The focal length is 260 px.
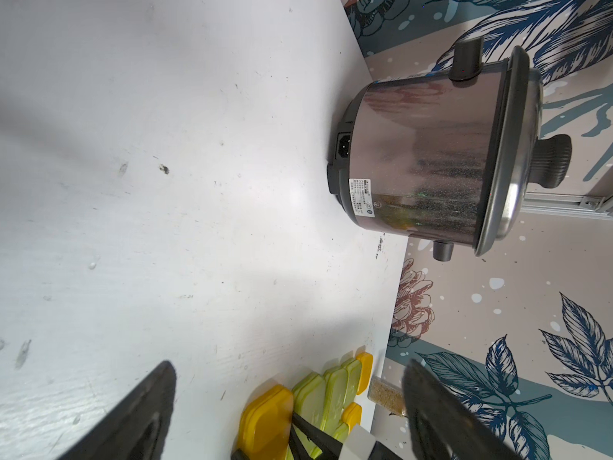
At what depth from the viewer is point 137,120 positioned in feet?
0.457

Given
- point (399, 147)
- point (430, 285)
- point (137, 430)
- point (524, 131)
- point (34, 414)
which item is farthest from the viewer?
point (430, 285)

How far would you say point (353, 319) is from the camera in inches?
20.01

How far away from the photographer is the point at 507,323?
708mm

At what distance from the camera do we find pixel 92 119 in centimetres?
12.2

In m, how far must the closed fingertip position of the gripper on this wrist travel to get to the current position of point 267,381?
0.225

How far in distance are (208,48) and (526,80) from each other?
0.846 feet

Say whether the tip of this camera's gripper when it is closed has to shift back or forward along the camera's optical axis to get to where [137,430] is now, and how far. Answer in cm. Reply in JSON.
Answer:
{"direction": "back", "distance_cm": 2.7}

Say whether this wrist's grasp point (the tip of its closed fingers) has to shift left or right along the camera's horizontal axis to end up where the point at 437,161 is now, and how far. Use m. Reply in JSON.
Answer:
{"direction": "right", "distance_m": 0.131}

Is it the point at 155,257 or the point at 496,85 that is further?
the point at 496,85

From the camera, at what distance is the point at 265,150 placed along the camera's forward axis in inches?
9.14

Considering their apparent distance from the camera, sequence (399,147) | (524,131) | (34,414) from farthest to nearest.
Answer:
(399,147), (524,131), (34,414)

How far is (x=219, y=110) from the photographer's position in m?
0.184

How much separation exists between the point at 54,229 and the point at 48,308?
0.037 meters

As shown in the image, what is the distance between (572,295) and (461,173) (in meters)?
0.671

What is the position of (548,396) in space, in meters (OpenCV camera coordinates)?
(0.546, 0.355, 0.638)

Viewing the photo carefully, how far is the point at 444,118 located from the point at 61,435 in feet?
1.155

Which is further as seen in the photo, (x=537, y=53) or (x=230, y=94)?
(x=537, y=53)

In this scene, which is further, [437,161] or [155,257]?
[437,161]

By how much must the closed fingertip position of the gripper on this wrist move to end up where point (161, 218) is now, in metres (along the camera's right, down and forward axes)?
(-0.086, -0.055, 0.063)

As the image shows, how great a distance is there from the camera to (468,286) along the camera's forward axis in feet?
2.534

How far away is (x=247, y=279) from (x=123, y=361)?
0.352ft

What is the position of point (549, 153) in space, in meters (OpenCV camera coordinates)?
(0.234, -0.070, 0.267)

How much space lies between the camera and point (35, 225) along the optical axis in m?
0.110

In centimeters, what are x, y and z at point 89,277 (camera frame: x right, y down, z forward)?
(-11.7, 2.4, 13.1)

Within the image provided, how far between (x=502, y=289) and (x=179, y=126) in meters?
0.857

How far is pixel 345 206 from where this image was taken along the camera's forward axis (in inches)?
13.33
